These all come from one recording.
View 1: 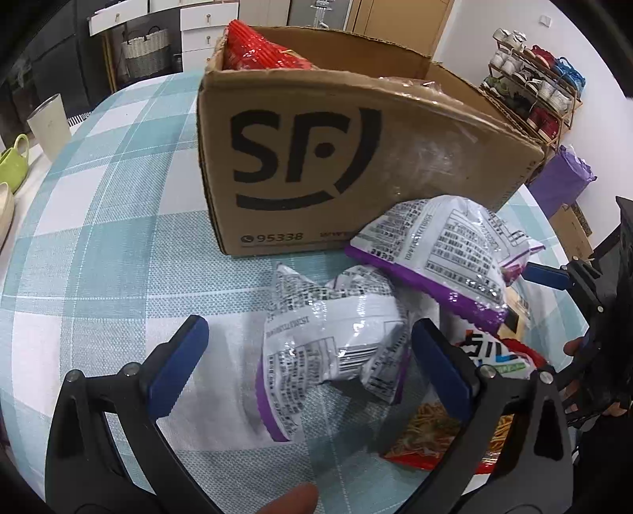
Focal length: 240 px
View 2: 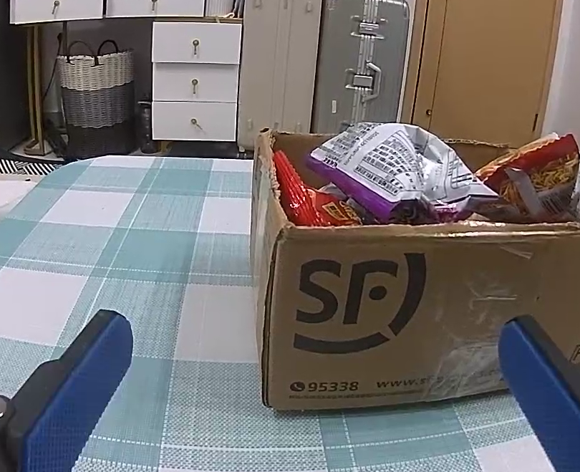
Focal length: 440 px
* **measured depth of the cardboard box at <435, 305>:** 0.213 m.
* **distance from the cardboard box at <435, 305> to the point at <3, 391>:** 0.297 m.
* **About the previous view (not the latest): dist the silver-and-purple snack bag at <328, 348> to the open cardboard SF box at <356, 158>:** 0.082 m.
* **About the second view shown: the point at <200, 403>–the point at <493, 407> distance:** 0.208 m.
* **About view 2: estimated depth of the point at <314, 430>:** 0.271 m.
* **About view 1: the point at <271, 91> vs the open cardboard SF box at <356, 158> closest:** The point at <271, 91>.
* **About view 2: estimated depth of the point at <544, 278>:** 0.206 m.
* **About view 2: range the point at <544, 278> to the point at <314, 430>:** 0.172 m.
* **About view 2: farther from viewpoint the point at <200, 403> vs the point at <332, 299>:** The point at <200, 403>.
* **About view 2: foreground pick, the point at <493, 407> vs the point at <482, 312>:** The point at <482, 312>.
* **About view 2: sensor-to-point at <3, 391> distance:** 0.256 m.
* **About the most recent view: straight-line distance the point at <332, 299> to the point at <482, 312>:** 0.082 m.
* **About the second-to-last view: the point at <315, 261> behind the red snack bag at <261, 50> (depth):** 0.071 m.
